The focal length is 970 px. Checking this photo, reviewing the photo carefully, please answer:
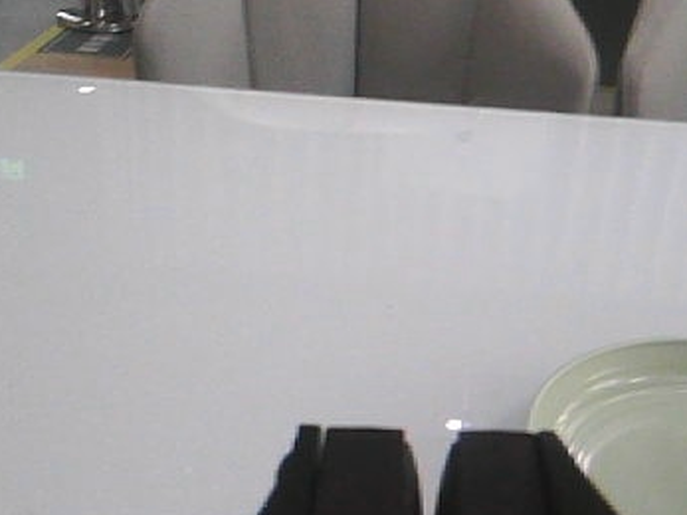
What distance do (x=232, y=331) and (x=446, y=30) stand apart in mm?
700

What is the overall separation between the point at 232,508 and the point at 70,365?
130 millimetres

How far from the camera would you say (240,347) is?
484 millimetres

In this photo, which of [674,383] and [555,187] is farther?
[555,187]

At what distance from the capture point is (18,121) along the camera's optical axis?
76.2cm

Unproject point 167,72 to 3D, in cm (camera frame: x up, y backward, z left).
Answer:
(18.8, -101.5, 17.8)

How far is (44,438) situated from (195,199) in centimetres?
26.4

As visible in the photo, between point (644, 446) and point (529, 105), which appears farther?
point (529, 105)

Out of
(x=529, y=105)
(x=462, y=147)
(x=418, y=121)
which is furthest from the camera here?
(x=529, y=105)

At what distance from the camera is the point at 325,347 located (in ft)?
1.60

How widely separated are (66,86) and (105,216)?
27.4 cm

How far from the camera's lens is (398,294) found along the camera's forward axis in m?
0.54

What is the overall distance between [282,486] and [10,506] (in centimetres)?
31.0

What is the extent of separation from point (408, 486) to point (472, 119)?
30.20 inches

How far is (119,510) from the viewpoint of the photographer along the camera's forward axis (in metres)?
0.38

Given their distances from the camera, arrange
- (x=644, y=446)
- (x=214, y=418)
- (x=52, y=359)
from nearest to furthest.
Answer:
(x=644, y=446)
(x=214, y=418)
(x=52, y=359)

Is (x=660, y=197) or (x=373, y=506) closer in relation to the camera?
(x=373, y=506)

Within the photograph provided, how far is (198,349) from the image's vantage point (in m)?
0.48

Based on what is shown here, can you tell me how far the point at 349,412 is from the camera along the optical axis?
43.6 cm

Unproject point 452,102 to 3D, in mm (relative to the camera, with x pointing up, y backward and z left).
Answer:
(180, -1119, -126)

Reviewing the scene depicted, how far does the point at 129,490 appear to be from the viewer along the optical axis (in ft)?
1.26

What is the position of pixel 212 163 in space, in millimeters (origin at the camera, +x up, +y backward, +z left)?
(68, -711, 93)

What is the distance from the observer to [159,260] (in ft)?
1.86
